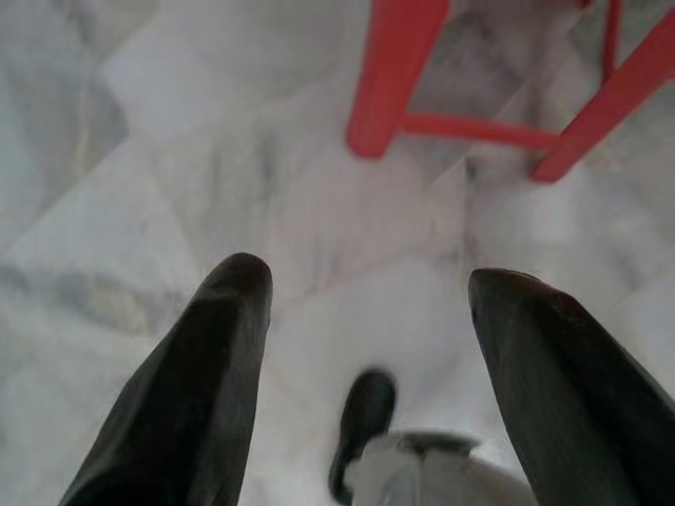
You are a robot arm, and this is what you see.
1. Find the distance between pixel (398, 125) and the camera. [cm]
54.2 centimetres
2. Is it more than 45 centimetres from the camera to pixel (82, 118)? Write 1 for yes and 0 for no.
1
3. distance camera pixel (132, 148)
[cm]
67.6 centimetres
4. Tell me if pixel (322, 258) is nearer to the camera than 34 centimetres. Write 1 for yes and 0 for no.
0
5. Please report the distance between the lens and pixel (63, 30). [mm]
722 millimetres
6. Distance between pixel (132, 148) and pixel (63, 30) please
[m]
0.257 metres
